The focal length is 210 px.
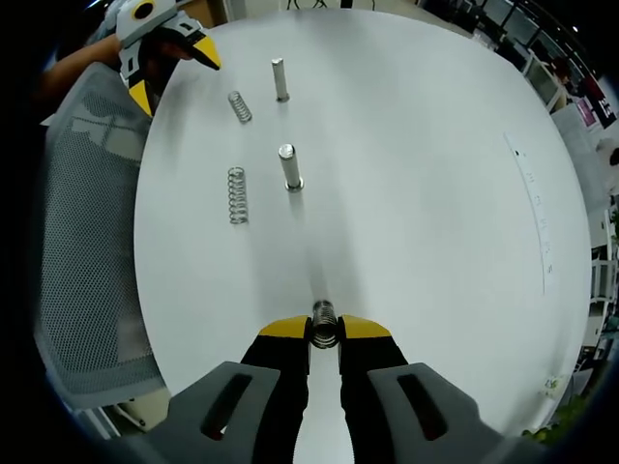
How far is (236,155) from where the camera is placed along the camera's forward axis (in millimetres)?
188

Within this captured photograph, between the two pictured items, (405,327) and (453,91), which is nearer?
(405,327)

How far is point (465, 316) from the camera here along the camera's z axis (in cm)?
15.9

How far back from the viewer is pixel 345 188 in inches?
7.16

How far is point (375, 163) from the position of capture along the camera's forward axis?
0.617 ft

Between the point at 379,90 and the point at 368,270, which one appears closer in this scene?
the point at 368,270

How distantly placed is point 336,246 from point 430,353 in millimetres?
145

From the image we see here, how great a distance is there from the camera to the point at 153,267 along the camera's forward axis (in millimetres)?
164

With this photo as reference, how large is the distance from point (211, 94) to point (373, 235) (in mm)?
275

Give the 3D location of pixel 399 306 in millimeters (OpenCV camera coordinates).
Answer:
(73, 67, 162)

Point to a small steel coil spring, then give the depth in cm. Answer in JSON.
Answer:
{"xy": [324, 320], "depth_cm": 11.2}

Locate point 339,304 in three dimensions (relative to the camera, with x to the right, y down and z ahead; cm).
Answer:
(1.9, 6.2, 16.2)

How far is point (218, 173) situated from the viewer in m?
0.184

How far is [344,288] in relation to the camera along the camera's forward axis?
165 mm

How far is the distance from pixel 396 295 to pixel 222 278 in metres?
0.152

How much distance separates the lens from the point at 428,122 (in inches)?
8.03

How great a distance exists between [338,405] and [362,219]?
18.0cm
